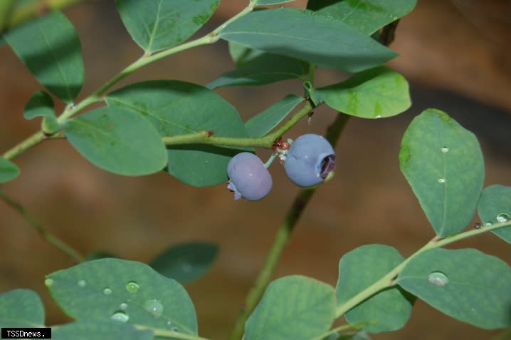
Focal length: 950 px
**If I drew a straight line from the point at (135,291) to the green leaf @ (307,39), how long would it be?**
Approx. 6.8 cm

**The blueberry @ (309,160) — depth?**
Approx. 22.3 cm

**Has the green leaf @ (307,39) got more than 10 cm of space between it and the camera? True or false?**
True

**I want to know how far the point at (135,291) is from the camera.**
Approx. 21.4 cm

